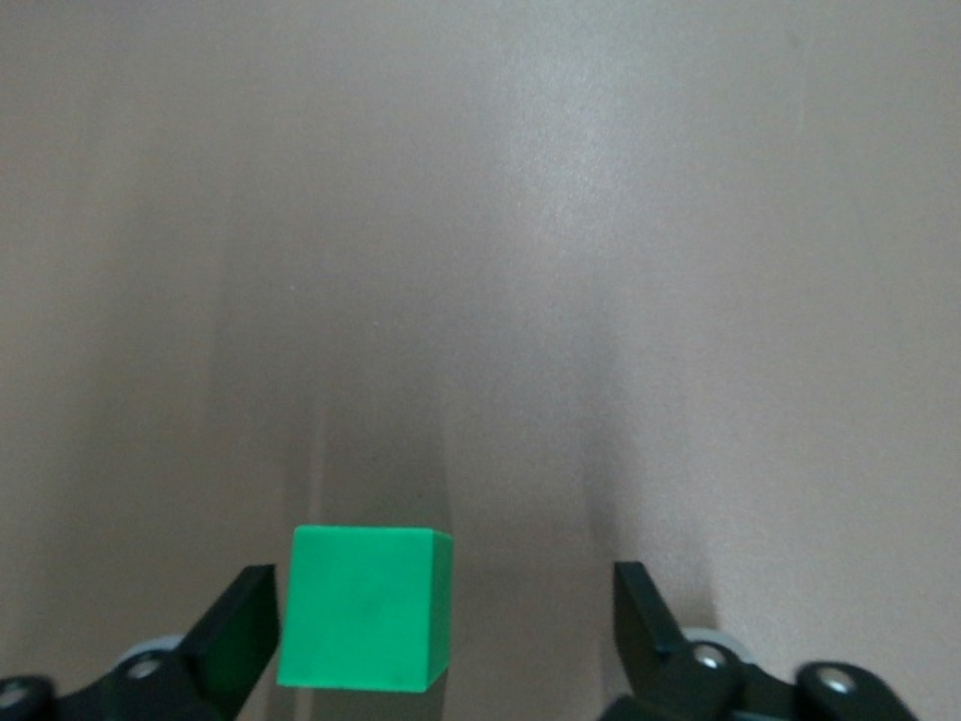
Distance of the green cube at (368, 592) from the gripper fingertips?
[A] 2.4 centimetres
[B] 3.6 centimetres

[B]

